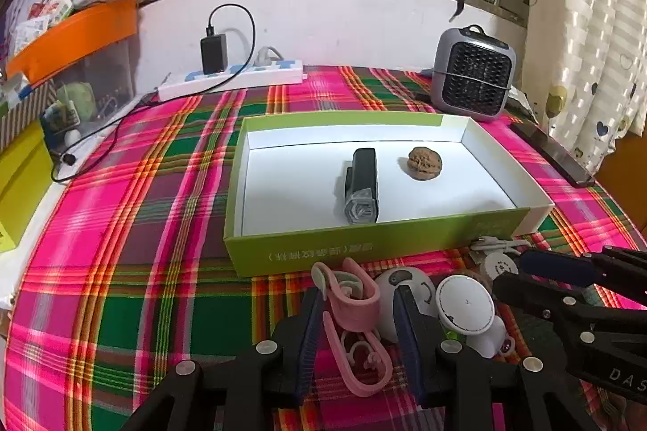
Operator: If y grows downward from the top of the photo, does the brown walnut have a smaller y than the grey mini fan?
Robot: no
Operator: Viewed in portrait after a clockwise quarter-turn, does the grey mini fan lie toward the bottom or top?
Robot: bottom
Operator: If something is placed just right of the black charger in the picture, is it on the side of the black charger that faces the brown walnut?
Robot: yes
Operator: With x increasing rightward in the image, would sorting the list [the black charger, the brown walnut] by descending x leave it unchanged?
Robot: no
